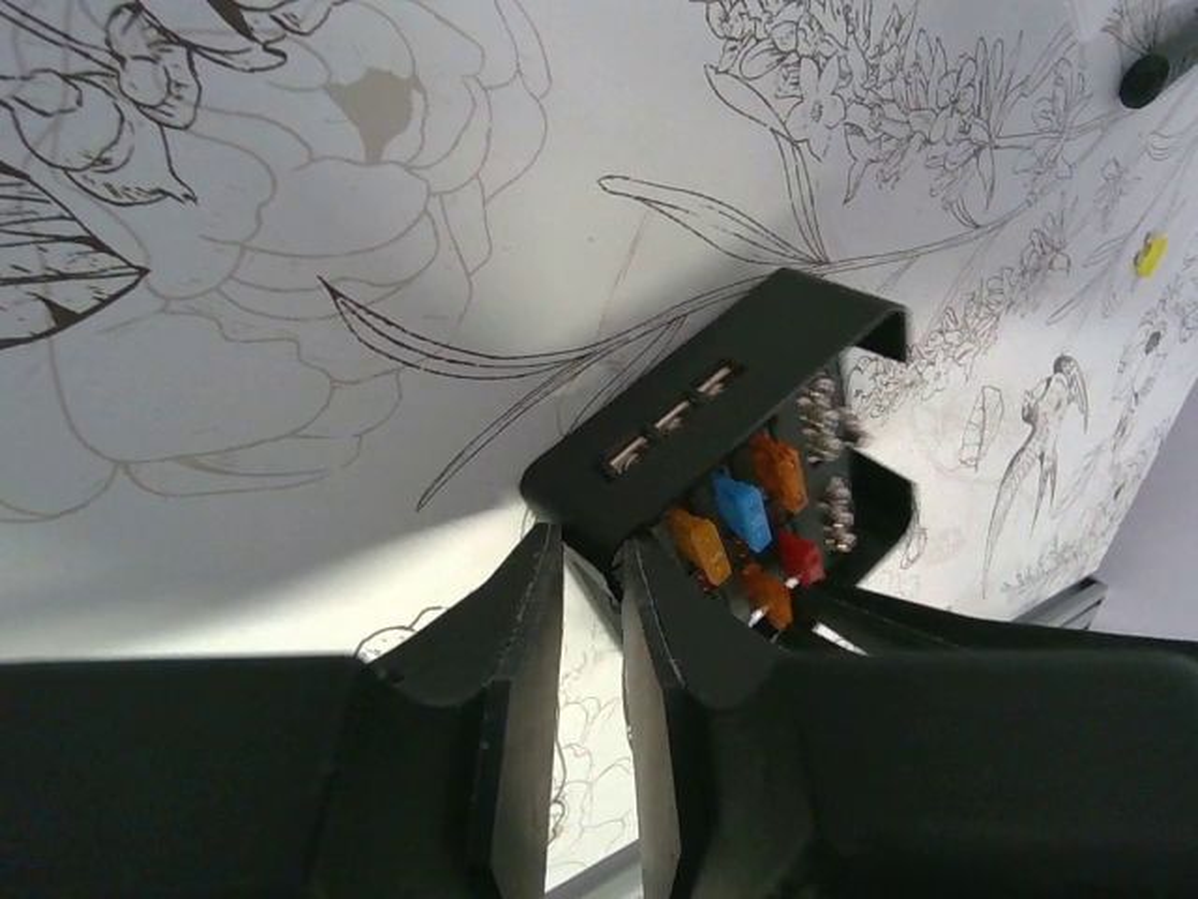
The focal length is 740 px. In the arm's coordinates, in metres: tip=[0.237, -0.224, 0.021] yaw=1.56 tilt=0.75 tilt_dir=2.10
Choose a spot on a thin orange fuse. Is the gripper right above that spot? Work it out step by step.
Thin orange fuse: pixel (775, 459)
Where the gripper would land: (569, 540)
Offset right in the picture ≈ 0.046 m
Offset up in the picture ≈ 0.009 m
Picture right, in the arm's axes = (cos(yaw), sin(yaw)) = (cos(1.56), sin(1.56)) = (0.011, 1.000)
Picture up, in the arm's axes = (-sin(yaw), cos(yaw)) = (-1.000, 0.011)
Move = offset right × picture right + offset up × picture up = 0.046 × (0.011, 1.000) + 0.009 × (-1.000, 0.011) = (-0.008, 0.046) m
New position = tip + move = (0.237, -0.224) + (-0.008, 0.046) = (0.229, -0.178) m
Distance to move = √((-0.008)² + 0.046²) = 0.047 m
Lined up (within 0.02 m)? 0.047 ≥ 0.02, so no
